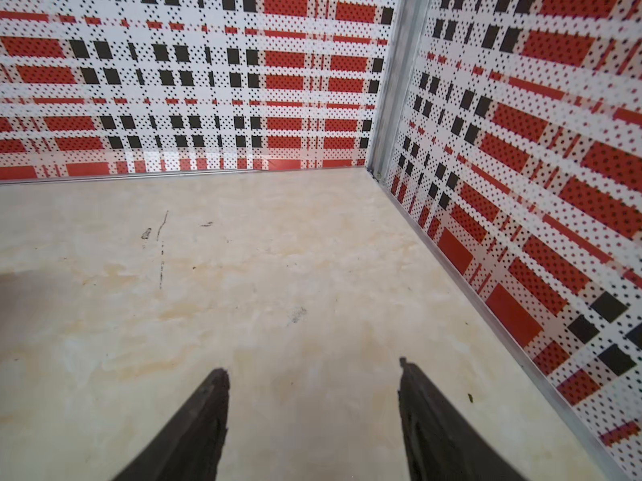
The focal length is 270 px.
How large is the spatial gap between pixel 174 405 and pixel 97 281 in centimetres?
18.3

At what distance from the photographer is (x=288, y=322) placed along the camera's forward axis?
27.7cm

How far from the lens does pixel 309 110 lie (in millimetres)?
499

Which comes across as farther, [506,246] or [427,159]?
[427,159]

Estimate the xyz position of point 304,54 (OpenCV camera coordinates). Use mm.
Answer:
(-28, -293, 445)

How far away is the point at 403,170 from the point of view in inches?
20.47

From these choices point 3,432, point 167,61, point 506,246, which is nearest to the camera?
point 3,432

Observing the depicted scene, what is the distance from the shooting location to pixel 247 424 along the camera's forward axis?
206 mm

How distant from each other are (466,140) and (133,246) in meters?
0.47

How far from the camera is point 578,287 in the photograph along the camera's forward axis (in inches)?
10.62

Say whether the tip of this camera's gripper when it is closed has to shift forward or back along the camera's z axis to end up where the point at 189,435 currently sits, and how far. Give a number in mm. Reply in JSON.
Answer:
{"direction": "back", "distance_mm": 29}

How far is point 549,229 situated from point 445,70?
0.838 feet

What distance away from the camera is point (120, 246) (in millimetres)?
345

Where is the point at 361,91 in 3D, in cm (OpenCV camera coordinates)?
(7.5, -26.2, 50.4)

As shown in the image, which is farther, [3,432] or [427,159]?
[427,159]

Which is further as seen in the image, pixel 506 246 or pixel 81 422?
pixel 506 246

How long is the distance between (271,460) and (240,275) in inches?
7.00

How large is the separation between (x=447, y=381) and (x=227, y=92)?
1.599ft

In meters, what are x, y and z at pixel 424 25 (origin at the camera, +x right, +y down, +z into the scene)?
(0.164, -0.321, 0.431)

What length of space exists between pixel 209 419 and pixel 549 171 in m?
0.35

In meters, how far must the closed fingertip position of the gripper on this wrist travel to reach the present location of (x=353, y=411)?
0.15

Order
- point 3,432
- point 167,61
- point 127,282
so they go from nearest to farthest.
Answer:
point 3,432 → point 127,282 → point 167,61

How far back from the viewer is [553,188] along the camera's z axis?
0.28 m

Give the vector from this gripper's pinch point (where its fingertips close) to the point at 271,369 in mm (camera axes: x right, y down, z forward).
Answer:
(-39, 58, 144)

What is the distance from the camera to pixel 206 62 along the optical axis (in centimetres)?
41.3

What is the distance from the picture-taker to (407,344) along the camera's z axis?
0.27 metres

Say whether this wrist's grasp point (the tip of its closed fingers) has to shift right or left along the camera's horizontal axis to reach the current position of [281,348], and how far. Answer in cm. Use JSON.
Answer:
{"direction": "left", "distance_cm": 3.2}
